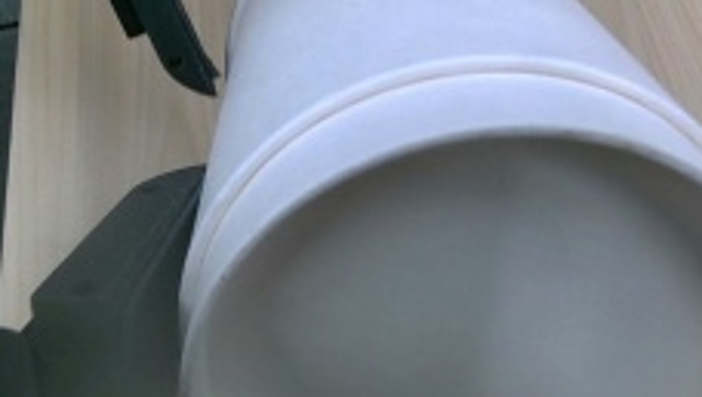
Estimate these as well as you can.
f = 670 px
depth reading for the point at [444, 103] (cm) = 6.1
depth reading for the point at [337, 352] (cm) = 7.6
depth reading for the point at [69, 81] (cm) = 30.2
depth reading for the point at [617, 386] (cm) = 7.7
